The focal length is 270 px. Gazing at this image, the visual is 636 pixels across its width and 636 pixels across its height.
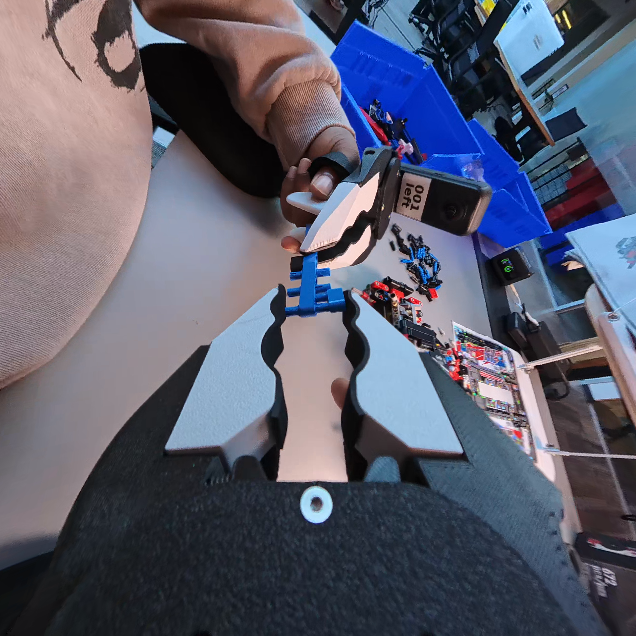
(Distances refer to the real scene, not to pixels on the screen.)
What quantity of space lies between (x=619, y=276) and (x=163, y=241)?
1.893 feet

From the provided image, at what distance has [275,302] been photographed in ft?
0.39

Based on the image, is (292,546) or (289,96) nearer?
(292,546)

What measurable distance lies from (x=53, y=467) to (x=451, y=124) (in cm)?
75.5

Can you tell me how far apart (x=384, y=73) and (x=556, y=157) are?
578.3 cm

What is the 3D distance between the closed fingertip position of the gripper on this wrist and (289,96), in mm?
207

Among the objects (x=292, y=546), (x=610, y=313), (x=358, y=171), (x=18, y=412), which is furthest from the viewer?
(x=610, y=313)

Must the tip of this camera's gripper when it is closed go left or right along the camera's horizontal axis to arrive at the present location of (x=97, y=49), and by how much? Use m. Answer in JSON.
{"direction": "left", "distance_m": 0.131}

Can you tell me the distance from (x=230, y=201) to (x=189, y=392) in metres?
0.25

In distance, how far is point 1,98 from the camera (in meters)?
0.11

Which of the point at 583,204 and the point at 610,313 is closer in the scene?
the point at 610,313

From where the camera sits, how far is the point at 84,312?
16.4 centimetres

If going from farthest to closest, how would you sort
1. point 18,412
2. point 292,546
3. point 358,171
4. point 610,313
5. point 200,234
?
1. point 610,313
2. point 200,234
3. point 358,171
4. point 18,412
5. point 292,546

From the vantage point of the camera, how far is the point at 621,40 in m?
3.89

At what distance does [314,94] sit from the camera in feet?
0.80

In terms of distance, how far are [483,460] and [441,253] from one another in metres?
0.52

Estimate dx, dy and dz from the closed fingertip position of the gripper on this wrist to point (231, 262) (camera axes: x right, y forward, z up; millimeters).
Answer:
(-81, 96, 37)

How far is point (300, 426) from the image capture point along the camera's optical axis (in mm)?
233

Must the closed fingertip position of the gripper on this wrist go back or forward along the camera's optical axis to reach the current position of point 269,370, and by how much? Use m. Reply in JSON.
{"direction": "back", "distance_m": 0.069}

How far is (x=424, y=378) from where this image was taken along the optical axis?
0.08 meters

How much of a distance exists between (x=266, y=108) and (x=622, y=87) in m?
6.30

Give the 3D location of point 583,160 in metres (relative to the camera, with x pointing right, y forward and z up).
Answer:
(3.971, 3.991, 2.351)

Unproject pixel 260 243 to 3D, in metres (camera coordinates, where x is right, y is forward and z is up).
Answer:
(-0.059, 0.275, 0.076)

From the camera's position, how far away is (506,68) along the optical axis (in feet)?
8.14

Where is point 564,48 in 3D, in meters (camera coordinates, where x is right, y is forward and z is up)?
(4.133, 4.478, 4.528)

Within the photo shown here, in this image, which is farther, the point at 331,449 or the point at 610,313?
the point at 610,313

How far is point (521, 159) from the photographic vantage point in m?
3.20
